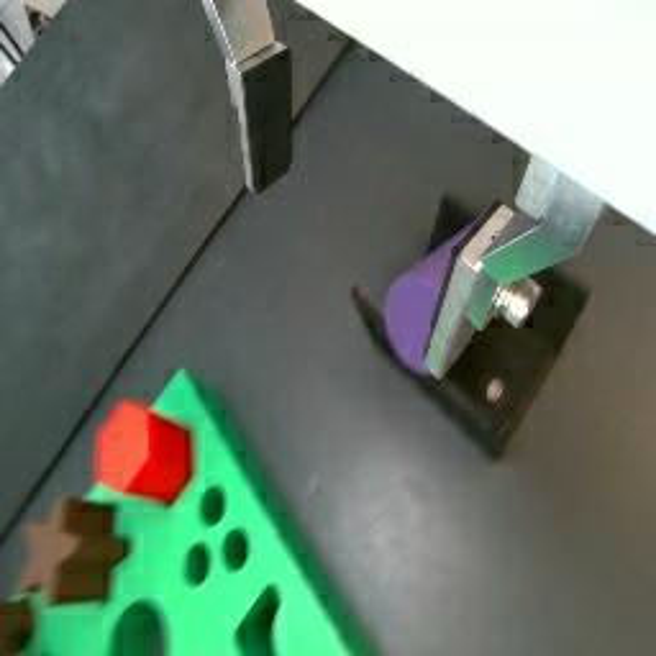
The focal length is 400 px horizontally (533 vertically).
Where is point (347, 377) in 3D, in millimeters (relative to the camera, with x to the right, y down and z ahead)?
(23, 31, 349)

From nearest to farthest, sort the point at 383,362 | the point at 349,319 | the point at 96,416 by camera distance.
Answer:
the point at 383,362, the point at 349,319, the point at 96,416

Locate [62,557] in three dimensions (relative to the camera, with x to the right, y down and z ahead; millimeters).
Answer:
(-175, 116, 270)

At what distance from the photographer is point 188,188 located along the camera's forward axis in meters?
0.430

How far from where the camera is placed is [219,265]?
435 mm

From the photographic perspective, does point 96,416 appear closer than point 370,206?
No

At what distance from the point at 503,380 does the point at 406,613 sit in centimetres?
14.5

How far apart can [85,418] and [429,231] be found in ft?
1.272

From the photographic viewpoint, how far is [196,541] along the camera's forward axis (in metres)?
0.296

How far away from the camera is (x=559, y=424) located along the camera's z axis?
0.932 feet

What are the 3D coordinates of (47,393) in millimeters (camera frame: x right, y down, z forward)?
(-286, 49, 417)

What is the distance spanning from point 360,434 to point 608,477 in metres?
0.173

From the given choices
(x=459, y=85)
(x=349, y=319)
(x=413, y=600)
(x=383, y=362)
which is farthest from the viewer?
(x=349, y=319)

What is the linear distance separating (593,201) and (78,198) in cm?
44.6

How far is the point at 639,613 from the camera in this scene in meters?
0.241

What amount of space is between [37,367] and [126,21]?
0.278 metres

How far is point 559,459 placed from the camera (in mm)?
278

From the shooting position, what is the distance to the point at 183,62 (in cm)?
41.1

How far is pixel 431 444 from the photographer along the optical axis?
31.0 cm

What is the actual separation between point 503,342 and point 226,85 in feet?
1.105

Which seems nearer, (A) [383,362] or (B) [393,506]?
(B) [393,506]

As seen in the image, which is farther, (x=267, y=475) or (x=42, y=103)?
(x=42, y=103)

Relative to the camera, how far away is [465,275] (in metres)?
0.106
